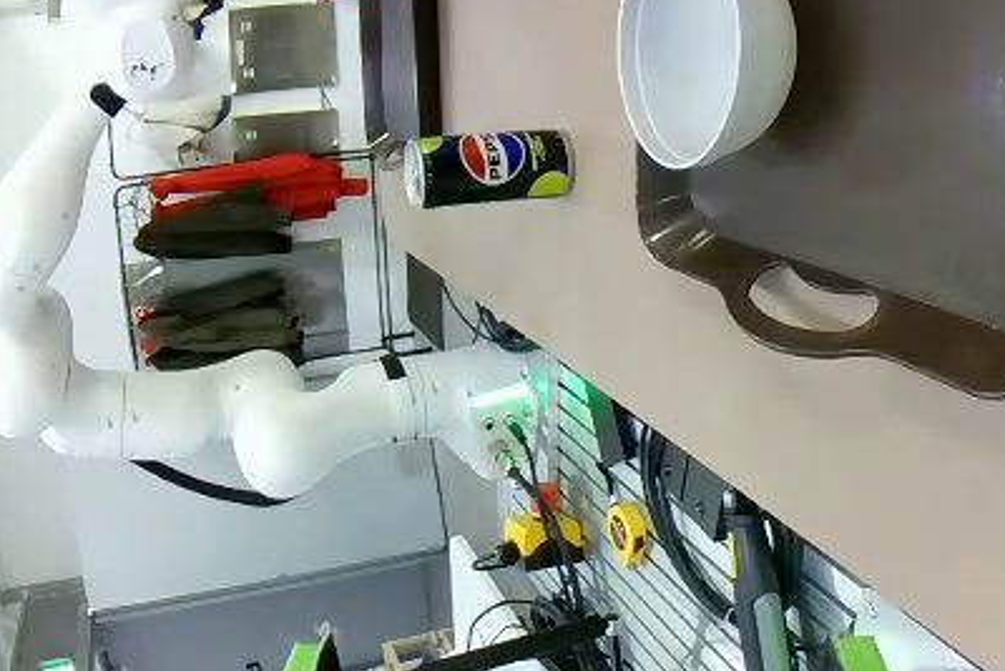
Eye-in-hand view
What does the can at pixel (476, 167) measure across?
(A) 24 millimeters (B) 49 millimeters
B

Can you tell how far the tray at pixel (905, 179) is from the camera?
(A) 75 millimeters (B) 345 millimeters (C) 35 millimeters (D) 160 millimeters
B

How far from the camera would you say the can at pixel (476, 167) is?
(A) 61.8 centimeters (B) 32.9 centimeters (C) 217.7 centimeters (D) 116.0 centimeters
A

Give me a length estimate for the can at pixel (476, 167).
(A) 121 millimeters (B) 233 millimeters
A

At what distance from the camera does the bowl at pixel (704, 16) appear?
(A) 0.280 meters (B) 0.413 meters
B

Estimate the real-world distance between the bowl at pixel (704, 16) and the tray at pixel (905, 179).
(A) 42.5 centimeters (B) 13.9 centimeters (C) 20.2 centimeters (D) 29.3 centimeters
B

